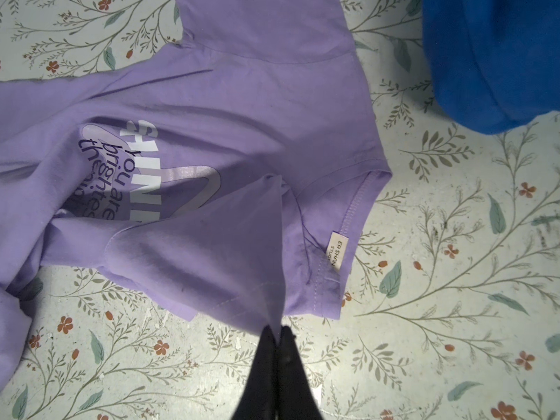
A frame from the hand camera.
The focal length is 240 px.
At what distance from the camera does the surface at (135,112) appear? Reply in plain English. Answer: Measured from the camera, the surface at (135,112) is 24.3 cm away.
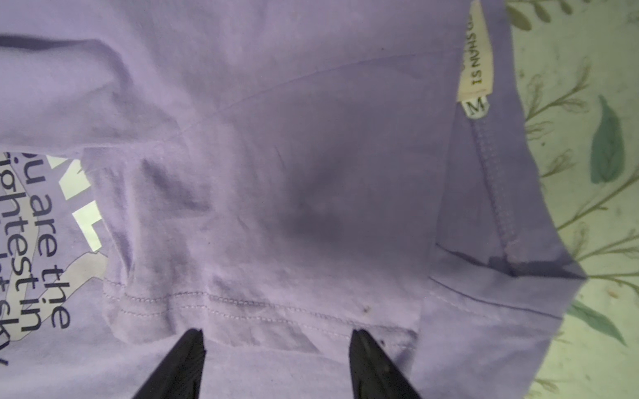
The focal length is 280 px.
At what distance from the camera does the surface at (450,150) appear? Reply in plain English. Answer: Measured from the camera, the surface at (450,150) is 13.7 cm away.
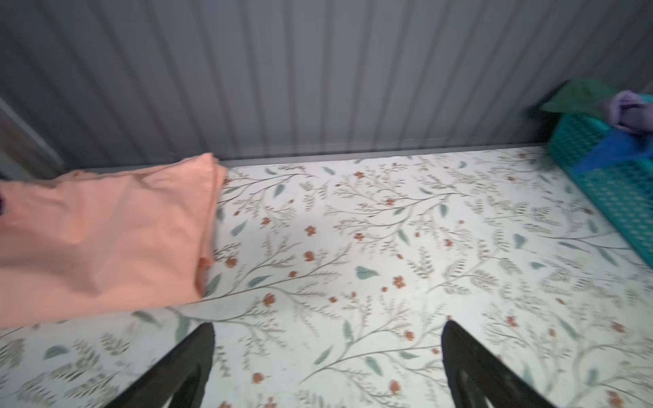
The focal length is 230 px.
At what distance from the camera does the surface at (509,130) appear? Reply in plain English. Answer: Measured from the camera, the surface at (509,130) is 51.7 cm away.
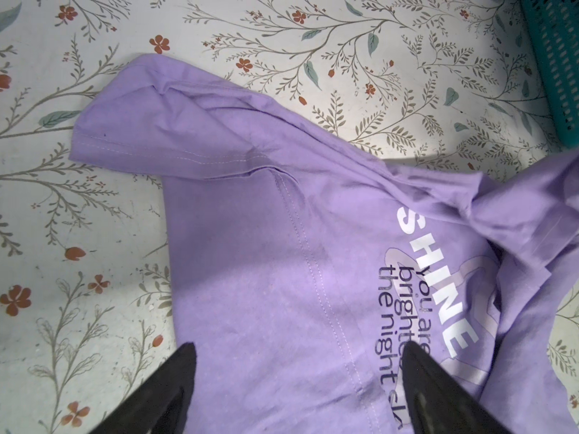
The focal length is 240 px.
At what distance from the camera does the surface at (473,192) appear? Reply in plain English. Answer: Measured from the camera, the surface at (473,192) is 22.2 cm away.
